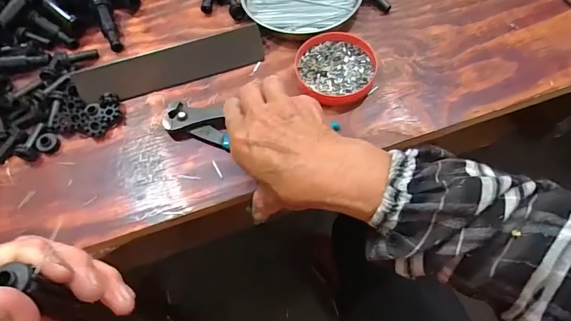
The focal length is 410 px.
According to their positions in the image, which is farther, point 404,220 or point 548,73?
point 548,73

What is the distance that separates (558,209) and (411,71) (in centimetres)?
21.3

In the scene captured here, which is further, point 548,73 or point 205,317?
point 205,317

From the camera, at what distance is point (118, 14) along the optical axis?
1.558 ft

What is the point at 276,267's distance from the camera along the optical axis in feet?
3.511

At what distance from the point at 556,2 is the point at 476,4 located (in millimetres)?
88

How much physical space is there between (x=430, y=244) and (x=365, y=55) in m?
0.236

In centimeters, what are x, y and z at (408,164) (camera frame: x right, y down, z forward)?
(8.2, 0.2, 27.1)

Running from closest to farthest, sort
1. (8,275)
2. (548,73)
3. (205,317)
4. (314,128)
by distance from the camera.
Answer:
(8,275) → (314,128) → (548,73) → (205,317)

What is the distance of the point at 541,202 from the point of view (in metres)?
0.257

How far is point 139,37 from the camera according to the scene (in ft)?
1.505

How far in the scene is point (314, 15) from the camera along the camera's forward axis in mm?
452

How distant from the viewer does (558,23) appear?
44.3 centimetres

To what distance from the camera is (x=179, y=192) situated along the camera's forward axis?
37.1 centimetres

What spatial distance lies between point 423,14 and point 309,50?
14.5 cm

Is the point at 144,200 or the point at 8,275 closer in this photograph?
the point at 8,275

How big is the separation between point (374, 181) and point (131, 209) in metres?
0.222

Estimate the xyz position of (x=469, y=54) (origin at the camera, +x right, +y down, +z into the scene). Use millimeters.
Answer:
(192, -111, 424)

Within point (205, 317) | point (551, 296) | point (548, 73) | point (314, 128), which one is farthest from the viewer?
point (205, 317)

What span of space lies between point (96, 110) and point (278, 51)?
0.195 meters

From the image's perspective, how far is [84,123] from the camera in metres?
0.392

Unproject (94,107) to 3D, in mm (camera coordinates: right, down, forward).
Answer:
(-189, -53, 403)

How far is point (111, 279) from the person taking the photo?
0.224 metres
